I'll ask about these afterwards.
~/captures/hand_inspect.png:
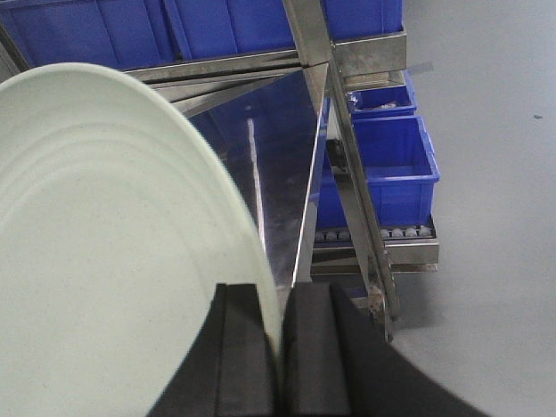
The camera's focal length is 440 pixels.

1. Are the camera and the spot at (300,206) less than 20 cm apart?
nope
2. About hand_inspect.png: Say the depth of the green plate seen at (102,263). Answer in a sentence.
From the lens, the green plate seen at (102,263) is about 16.5 cm away.
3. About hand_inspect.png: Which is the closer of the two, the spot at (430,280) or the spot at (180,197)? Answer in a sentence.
Looking at the spot at (430,280) and the spot at (180,197), the camera sits closer to the spot at (180,197).
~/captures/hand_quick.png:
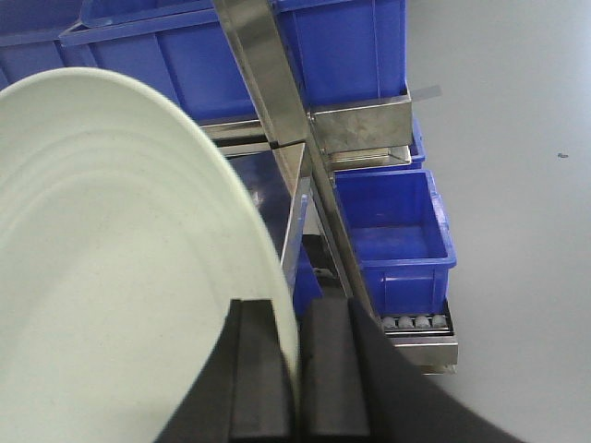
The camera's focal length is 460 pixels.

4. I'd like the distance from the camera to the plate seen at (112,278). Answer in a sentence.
In this image, the depth of the plate seen at (112,278) is roughly 16.5 cm.
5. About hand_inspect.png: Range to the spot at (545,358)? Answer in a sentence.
The distance between the camera and the spot at (545,358) comes out to 105.9 cm.
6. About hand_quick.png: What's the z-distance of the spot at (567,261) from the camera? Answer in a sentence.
Seen from the camera, the spot at (567,261) lies at a depth of 125.3 cm.
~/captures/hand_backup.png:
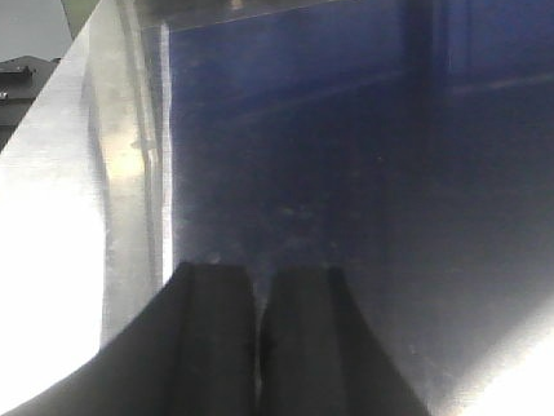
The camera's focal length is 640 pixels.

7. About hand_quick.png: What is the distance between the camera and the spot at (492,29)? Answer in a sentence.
The distance between the camera and the spot at (492,29) comes out to 255.0 cm.
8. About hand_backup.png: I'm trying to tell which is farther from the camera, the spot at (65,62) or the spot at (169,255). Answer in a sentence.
Ranking the spot at (65,62) and the spot at (169,255) by depth, the farther comes out as the spot at (65,62).
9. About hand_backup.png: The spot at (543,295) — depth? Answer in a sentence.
The z-distance from the camera to the spot at (543,295) is 24.2 cm.
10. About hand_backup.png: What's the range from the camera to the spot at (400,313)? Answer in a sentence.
Along the camera's viewing axis, the spot at (400,313) is 23.7 cm out.
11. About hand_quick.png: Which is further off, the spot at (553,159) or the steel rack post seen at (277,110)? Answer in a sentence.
Between the spot at (553,159) and the steel rack post seen at (277,110), the object deeper in the scene is the spot at (553,159).
